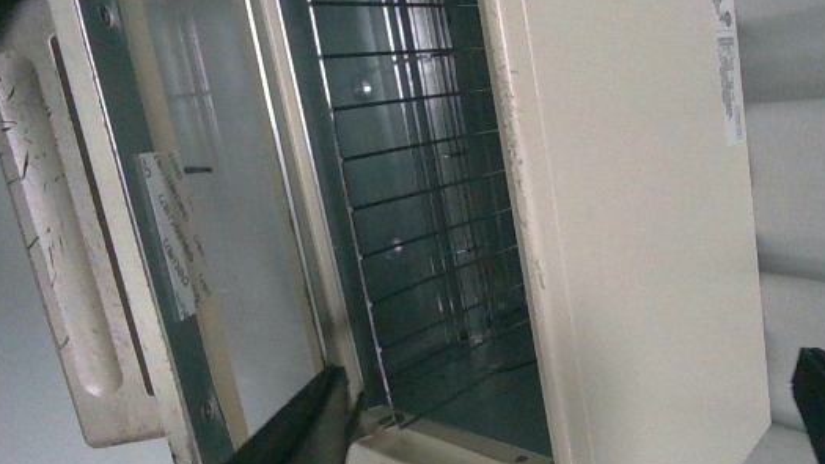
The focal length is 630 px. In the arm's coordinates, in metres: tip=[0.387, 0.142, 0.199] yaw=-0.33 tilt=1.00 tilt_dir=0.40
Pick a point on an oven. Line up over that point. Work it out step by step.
Oven: pixel (621, 159)
Going straight down, the gripper lands at: (185, 319)
Gap right in the image ~ 0.145 m
Gap up in the image ~ 0.063 m
Image right, in the arm's axes = (cos(yaw), sin(yaw)) = (cos(-0.33), sin(-0.33)) = (0.946, -0.324)
Image up, in the arm's axes = (-sin(yaw), cos(yaw)) = (0.324, 0.946)
Move = gap right * image right + gap up * image up = 0.145 * (0.946, -0.324) + 0.063 * (0.324, 0.946) = (0.158, 0.013) m
Goal = tip + move = (0.387, 0.142) + (0.158, 0.013) = (0.545, 0.155) m
Length of the move = sqrt(0.158**2 + 0.013**2) = 0.159 m
Already lined up (within 0.02 m)? 0.159 >= 0.02, so no
